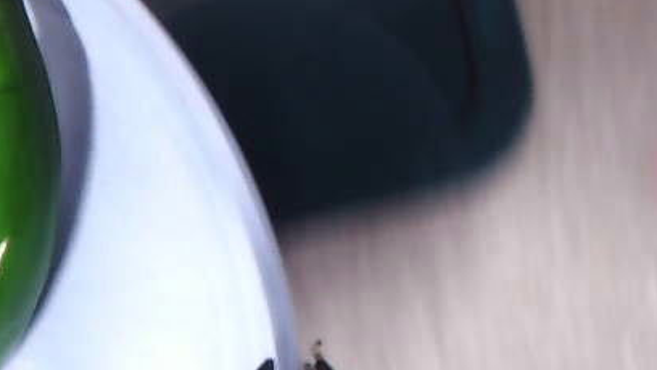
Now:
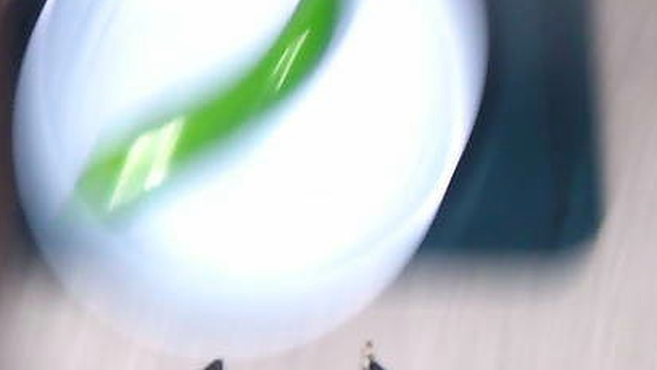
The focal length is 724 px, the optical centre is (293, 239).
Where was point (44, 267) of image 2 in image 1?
out of view
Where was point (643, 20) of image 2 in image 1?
out of view
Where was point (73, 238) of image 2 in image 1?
out of view
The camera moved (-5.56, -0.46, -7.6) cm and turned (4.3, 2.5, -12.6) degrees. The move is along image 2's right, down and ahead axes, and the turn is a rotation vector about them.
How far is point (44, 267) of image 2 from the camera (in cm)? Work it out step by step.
Match in image 1: out of view, so can't triangulate
Estimated depth ~ 35.2 cm
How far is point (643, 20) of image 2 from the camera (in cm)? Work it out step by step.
Match in image 1: out of view, so can't triangulate
Estimated depth ~ 25.7 cm
